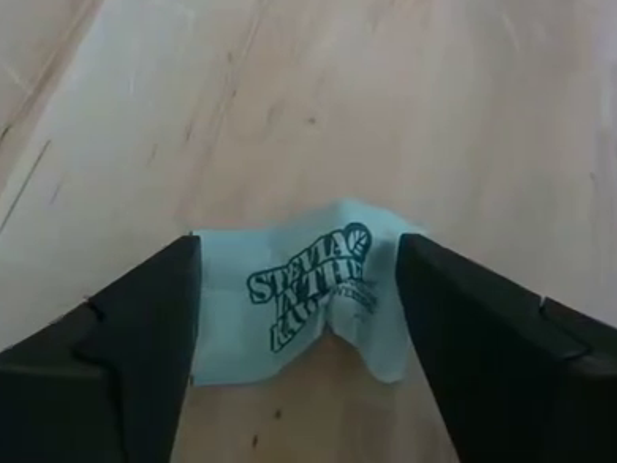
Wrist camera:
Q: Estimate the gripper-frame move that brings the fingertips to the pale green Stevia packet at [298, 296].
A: left by 0.1 inches, down by 0.1 inches, back by 0.4 inches
